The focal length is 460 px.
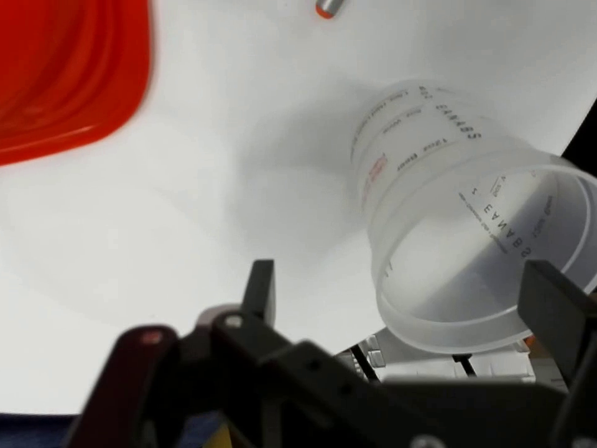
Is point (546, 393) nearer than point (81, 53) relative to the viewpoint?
Yes

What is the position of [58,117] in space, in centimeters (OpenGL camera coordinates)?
(-11.4, 5.1, -22.1)

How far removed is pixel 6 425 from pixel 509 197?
20.64 inches

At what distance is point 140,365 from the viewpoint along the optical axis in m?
0.098

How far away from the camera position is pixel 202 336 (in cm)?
11.7

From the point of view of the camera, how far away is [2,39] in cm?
19.8

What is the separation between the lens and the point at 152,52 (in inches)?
8.67

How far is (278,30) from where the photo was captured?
0.224 metres

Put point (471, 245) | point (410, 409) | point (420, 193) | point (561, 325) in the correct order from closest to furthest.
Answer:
point (410, 409) → point (561, 325) → point (420, 193) → point (471, 245)

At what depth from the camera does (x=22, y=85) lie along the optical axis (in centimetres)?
21.0

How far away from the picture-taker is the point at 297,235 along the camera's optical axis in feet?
1.001

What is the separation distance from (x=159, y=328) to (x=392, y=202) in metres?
0.108

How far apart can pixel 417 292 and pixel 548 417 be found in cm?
13.8

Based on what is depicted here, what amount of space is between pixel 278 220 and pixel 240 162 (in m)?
0.050

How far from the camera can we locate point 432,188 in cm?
17.0

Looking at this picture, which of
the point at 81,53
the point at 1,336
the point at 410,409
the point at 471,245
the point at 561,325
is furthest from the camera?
the point at 1,336

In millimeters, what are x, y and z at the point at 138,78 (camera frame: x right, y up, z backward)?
(-76, 69, -219)

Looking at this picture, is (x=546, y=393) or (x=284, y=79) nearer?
(x=546, y=393)

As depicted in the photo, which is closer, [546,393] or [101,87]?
[546,393]

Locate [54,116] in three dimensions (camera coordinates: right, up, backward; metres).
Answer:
(-0.116, 0.051, -0.220)

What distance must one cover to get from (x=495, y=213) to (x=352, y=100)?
9.7 centimetres

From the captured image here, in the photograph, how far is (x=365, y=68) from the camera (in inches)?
9.51

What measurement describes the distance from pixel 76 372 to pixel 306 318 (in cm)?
18.3
